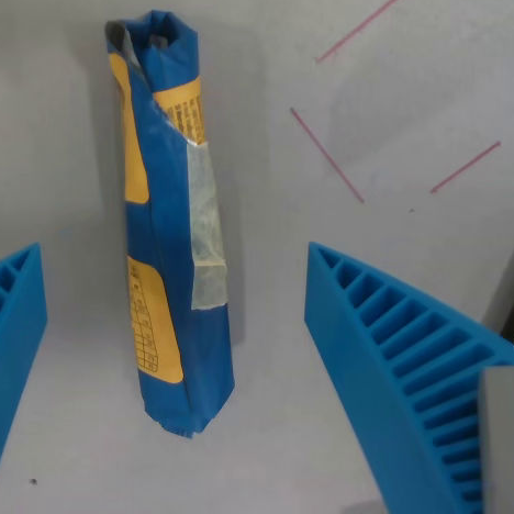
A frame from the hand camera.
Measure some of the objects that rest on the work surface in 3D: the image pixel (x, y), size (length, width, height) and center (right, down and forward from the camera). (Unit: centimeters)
blue rolled plastic packet: [177, 269]; [15.0, 3.4, 3.7]; [-2.9, -0.5, 23.2] cm

